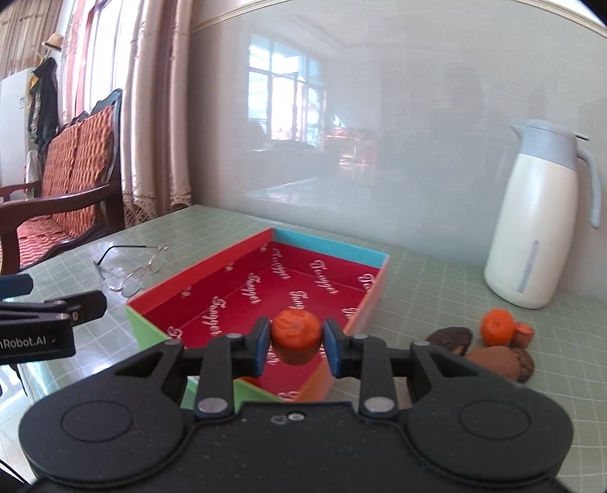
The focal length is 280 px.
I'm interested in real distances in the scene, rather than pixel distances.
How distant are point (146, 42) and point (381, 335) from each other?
810 millimetres

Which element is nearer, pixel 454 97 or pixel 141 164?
pixel 454 97

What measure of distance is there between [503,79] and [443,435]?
0.521 meters

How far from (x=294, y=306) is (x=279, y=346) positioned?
186mm

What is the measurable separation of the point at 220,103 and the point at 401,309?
0.622 meters

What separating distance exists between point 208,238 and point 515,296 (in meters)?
0.497

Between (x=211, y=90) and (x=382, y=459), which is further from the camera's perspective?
(x=211, y=90)

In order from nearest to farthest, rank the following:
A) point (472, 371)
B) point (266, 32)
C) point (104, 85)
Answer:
point (472, 371) < point (266, 32) < point (104, 85)

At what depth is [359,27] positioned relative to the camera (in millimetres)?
391

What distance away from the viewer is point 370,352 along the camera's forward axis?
0.084 meters

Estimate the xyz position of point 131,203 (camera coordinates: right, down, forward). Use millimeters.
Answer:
(-453, -150, 666)

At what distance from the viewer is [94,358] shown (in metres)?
0.206

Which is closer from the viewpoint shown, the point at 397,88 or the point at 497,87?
the point at 497,87

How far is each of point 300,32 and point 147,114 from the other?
1.372 ft

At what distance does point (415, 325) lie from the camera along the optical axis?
0.285 meters

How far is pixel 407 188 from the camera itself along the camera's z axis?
46.8cm

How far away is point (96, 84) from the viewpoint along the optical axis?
114.4 centimetres

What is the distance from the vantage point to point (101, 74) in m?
1.070

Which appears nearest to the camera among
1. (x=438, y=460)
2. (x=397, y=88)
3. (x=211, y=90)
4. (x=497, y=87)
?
(x=438, y=460)

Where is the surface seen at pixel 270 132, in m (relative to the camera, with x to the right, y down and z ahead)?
(-0.060, -0.275, 0.575)

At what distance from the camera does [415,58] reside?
1.210ft

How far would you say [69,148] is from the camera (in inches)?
36.97

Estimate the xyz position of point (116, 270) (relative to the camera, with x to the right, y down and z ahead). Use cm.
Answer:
(-26.7, 1.8, 35.6)
